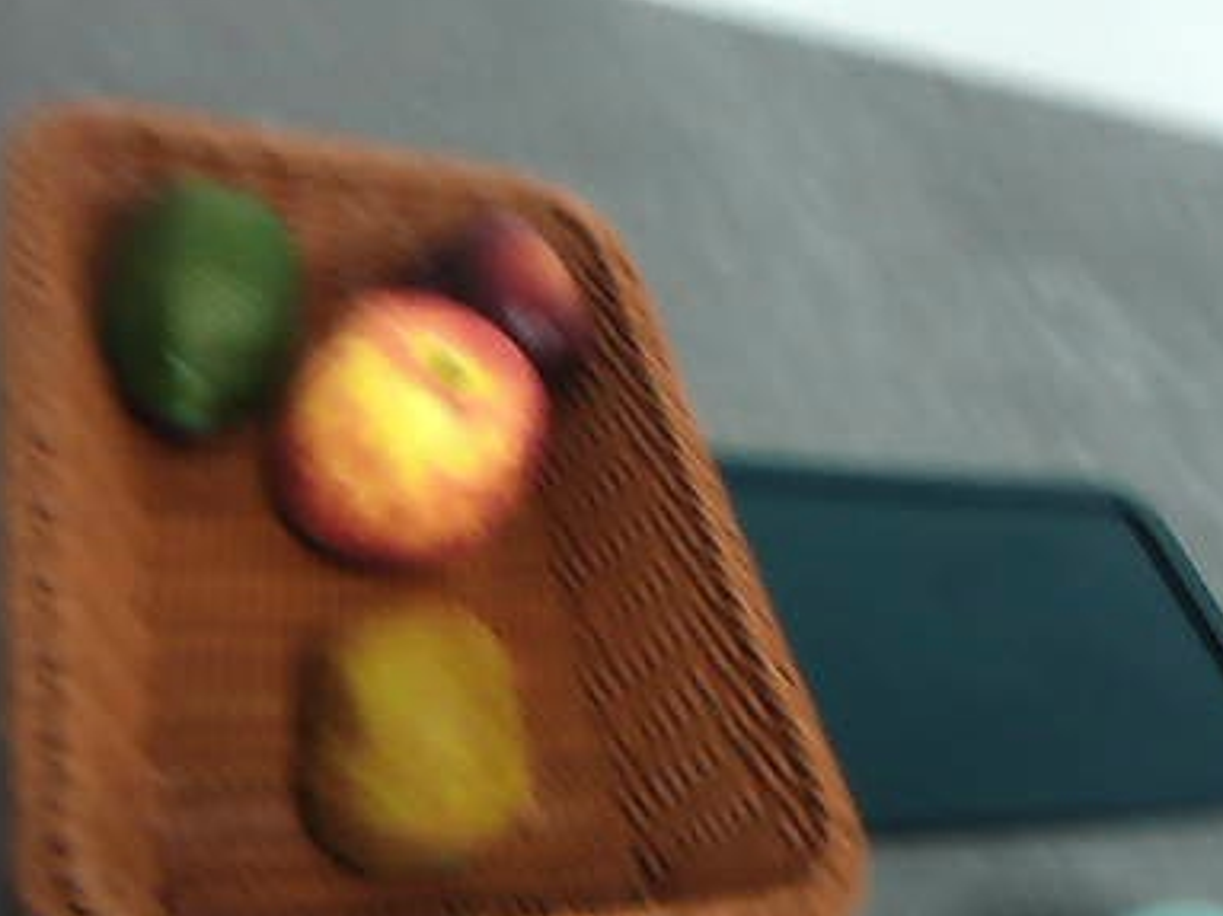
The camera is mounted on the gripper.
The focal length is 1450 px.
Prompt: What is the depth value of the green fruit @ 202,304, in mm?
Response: Roughly 398 mm from the viewpoint.

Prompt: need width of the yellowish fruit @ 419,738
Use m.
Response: Around 0.053 m across.

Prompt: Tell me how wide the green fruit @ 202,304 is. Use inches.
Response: My estimate is 2.1 in.

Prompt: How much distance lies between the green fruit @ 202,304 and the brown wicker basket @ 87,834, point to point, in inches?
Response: About 6.7 in.

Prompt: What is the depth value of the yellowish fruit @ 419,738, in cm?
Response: Roughly 34.0 cm from the viewpoint.

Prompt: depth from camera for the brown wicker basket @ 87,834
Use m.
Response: About 0.288 m from the camera.

